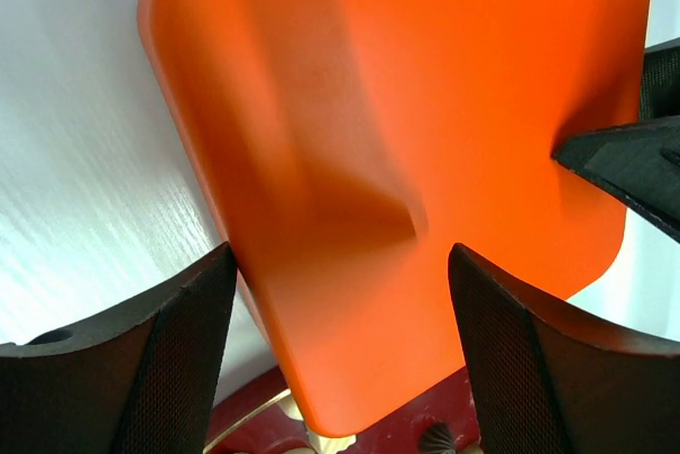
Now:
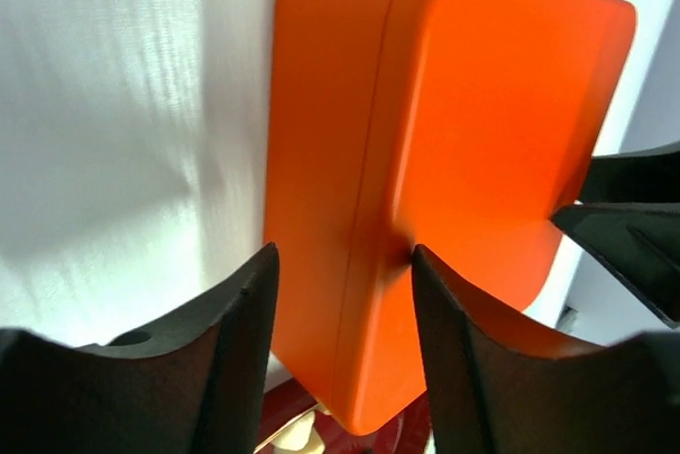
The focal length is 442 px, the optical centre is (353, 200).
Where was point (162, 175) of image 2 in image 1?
[74, 182]
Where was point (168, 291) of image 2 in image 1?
[122, 280]
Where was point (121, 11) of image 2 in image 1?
out of view
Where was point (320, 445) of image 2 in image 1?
hidden
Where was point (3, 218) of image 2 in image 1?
out of view
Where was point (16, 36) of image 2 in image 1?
out of view
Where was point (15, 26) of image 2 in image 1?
out of view
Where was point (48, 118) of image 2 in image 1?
out of view
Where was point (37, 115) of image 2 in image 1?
out of view
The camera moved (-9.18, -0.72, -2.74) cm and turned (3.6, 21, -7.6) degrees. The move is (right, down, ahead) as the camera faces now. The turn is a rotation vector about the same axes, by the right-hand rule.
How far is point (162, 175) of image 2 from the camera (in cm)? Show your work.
In image 1: (74, 182)
Lens distortion: small
Corrected for the turn = (74, 182) rotated by (-3.6, -21, 7.6) degrees = (-230, 143)
Shift in x = -230 − 162 = -392 px
Pixels from centre = -230 − 353 = -583 px
Depth = (focal length × move right − pixels from centre × move ahead) / shift = (442 × (-9.18) − (-583) × (-2.74)) / (-392) = (-4057.56 − 1597.42) / (-392) = -5654.98 / (-392) = 14.4 cm
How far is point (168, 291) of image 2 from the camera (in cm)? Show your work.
In image 1: (122, 280)
Lens distortion: small
Corrected for the turn = (122, 280) rotated by (-3.6, -21, 7.6) degrees = (-170, 286)
Shift in x = -170 − 168 = -338 px
Pixels from centre = -170 − 353 = -523 px
Depth = (focal length × move right − pixels from centre × move ahead) / shift = (442 × (-9.18) − (-523) × (-2.74)) / (-338) = (-4057.56 − 1433.02) / (-338) = -5490.58 / (-338) = 16.2 cm
